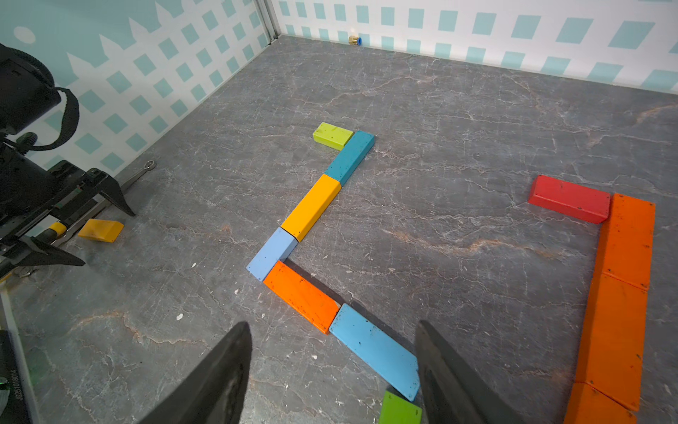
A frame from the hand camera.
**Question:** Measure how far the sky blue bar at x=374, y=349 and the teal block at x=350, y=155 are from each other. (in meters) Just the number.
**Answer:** 0.225

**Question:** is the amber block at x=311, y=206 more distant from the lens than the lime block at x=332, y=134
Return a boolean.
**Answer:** False

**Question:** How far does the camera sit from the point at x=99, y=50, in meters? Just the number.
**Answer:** 0.438

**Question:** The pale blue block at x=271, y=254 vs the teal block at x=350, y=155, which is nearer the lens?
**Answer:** pale blue block

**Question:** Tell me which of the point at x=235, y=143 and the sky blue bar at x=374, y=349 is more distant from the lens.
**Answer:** point at x=235, y=143

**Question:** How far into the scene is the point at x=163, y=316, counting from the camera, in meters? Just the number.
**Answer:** 0.287

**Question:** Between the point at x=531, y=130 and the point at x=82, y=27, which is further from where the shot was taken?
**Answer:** point at x=82, y=27

